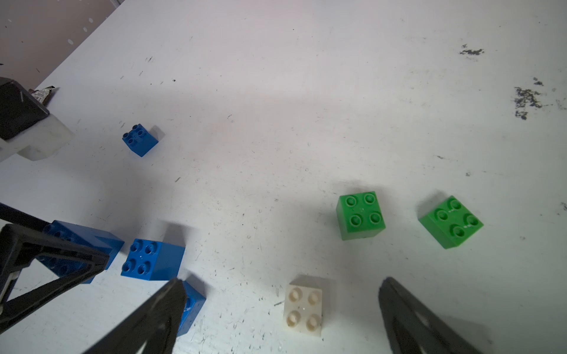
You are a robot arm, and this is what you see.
Distance of the blue brick near (152, 262) from the lens?
[A] 12.0 centimeters
[B] 18.3 centimeters
[C] 7.8 centimeters
B

to get to the blue cube near (195, 299), which way does the gripper go and how far on each axis
[A] left by 8.2 centimeters, up by 9.2 centimeters and forward by 5.5 centimeters
[B] right by 8.2 centimeters, up by 9.2 centimeters and forward by 5.5 centimeters
[C] left by 8.2 centimeters, down by 9.2 centimeters and forward by 5.5 centimeters
[D] right by 8.2 centimeters, down by 9.2 centimeters and forward by 5.5 centimeters
C

By how much, and which way, is the blue brick near (152, 262) off to the side of the gripper?
[A] right by 12.0 centimeters
[B] left by 12.0 centimeters
B

